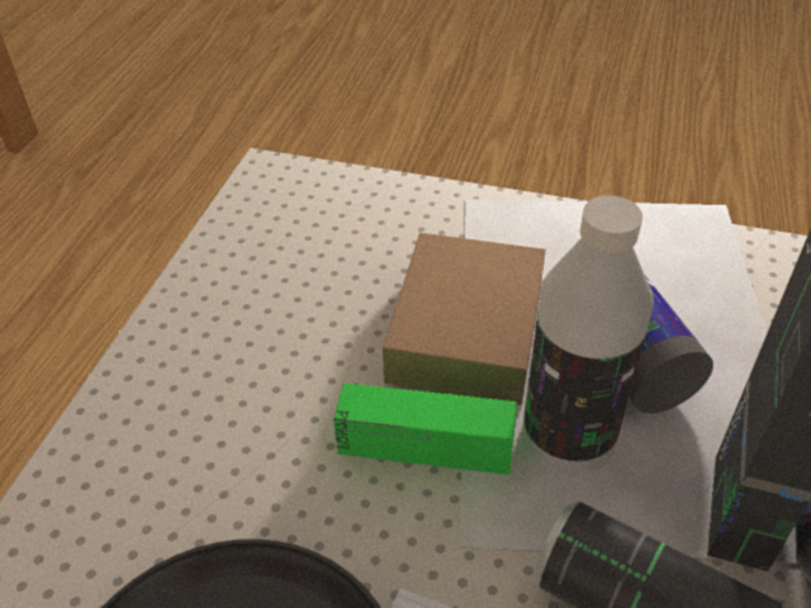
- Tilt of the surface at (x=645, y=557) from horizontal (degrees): 4°
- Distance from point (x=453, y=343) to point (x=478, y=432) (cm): 7.4 centimetres
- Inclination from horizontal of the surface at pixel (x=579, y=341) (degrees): 90°
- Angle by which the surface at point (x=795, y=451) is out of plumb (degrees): 0°
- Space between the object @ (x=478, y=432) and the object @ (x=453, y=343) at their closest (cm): 2.7 centimetres
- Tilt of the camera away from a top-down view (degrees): 45°
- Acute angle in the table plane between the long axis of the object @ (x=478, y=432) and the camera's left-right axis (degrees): 9°
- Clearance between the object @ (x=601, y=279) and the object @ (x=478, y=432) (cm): 0.6 centimetres
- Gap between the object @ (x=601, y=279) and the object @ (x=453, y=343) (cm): 0.7 centimetres
